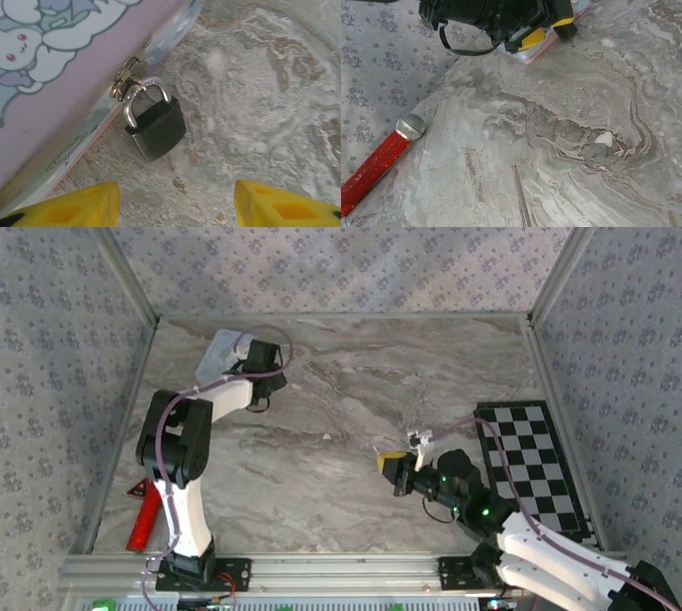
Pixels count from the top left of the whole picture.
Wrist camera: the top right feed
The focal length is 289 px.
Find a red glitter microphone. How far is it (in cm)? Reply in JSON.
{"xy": [373, 163], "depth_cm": 52.2}
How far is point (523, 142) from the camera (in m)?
0.381
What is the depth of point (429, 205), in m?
0.410
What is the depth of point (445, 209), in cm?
38.3
